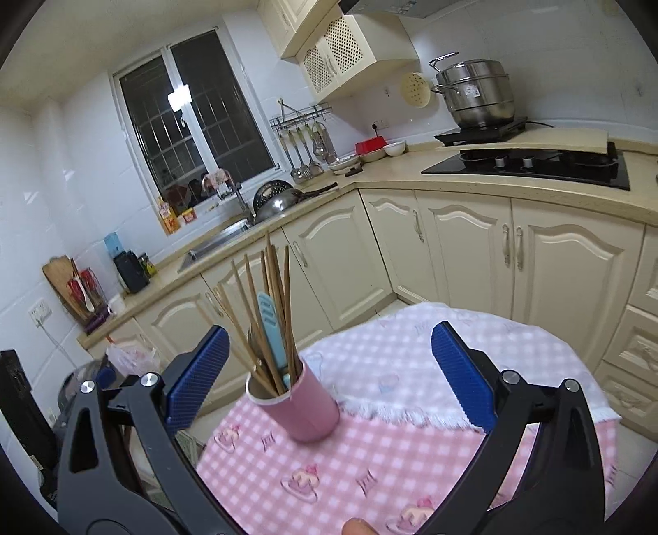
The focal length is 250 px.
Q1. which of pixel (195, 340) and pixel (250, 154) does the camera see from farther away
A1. Pixel (250, 154).

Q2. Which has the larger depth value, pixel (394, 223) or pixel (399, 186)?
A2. Pixel (394, 223).

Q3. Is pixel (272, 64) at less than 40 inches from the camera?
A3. No.

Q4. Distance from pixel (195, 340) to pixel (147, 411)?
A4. 49.4 inches.

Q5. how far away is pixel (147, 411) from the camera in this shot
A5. 1.9 inches.

